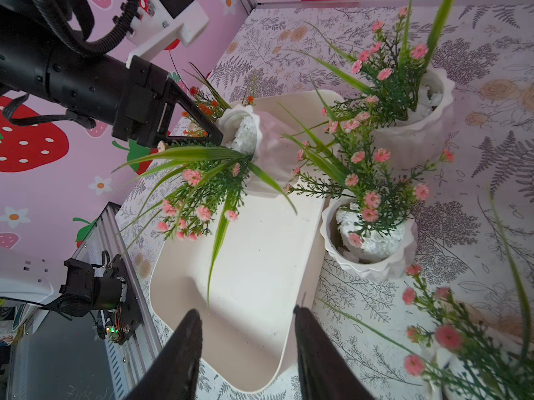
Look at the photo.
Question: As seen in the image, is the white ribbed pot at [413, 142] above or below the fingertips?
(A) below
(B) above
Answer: (B) above

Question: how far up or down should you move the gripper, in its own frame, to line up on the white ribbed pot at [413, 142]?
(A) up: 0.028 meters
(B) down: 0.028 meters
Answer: (A) up: 0.028 meters

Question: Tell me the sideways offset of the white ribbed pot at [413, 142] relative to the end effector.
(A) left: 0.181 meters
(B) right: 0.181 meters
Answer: (B) right: 0.181 meters

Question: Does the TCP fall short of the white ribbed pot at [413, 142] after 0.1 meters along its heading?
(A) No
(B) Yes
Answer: (B) Yes

